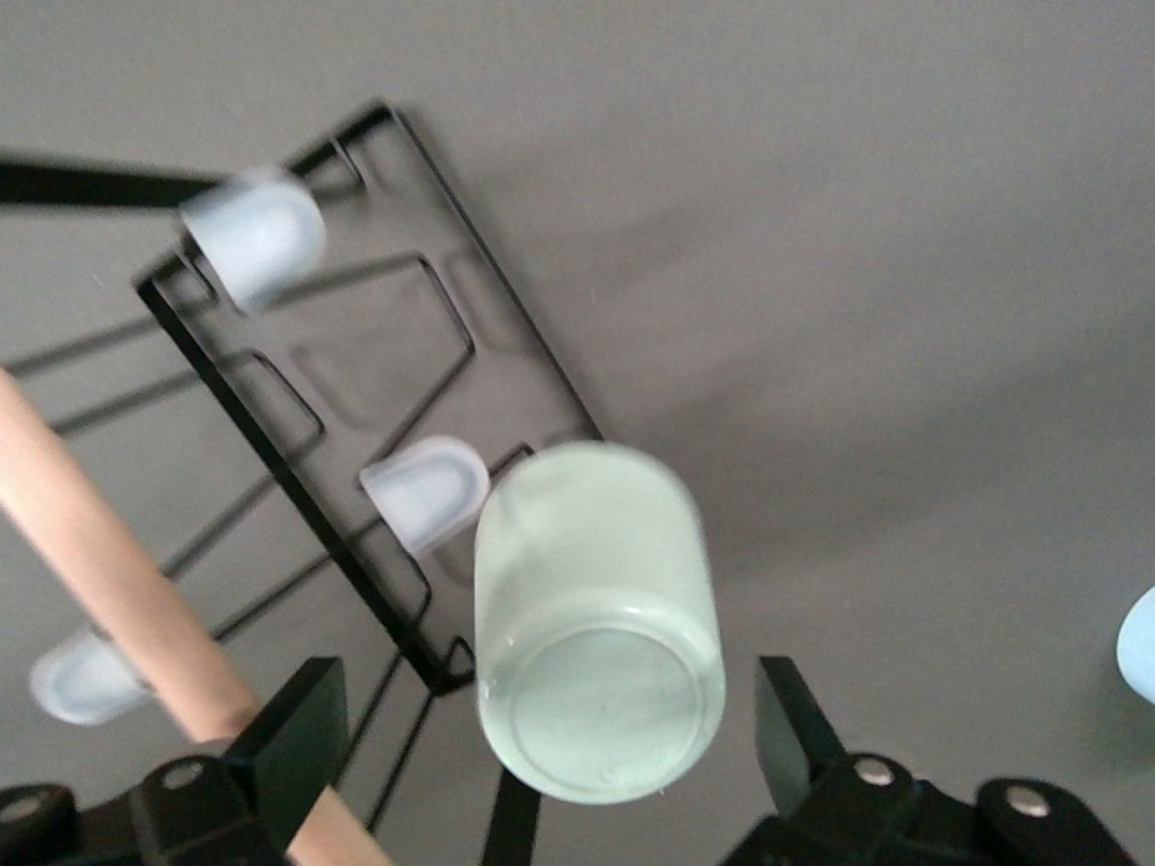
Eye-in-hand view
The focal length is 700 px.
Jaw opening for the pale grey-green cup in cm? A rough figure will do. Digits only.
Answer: 6
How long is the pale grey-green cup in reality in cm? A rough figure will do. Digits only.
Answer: 9
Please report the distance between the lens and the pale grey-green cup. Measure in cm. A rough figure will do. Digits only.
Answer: 15
